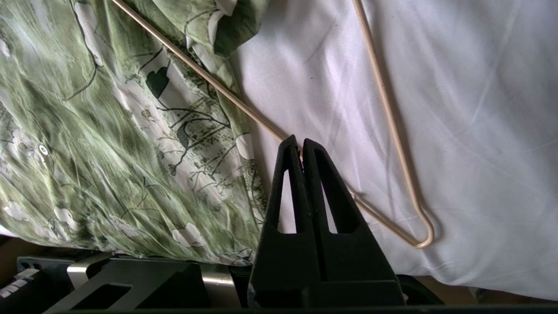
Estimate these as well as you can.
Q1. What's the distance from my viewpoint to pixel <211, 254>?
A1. Roughly 33.0 cm

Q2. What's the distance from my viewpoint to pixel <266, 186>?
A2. Roughly 23.5 cm

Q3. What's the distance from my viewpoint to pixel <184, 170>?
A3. Roughly 25.6 cm

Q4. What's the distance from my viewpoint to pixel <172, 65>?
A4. Roughly 20.3 cm

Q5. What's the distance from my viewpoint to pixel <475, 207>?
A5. Roughly 18.1 cm

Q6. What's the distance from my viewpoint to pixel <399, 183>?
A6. Roughly 19.4 cm

